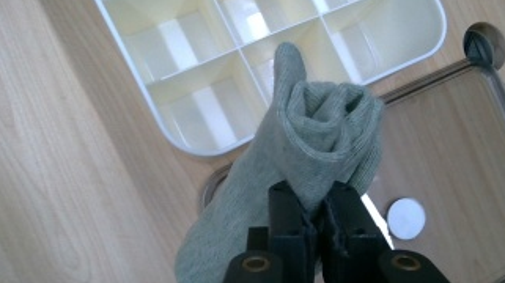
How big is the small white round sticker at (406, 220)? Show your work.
Real size ≈ 3.5 cm
Edge pixels: (406, 198), (406, 239)
Size in pixels = 239 − 198 = 41 px
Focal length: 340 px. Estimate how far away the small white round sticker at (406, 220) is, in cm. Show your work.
Depth = focal length × real size / size in pixels = 340 × 3.5 / 41 = 29.0 cm
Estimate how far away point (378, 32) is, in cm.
28.9
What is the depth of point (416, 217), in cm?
29.8
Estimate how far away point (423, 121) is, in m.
0.30
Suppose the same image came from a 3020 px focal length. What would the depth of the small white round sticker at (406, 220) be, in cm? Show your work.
Depth = focal length × real size / size in pixels = 3020 × 3.5 / 41 = 257.8 cm
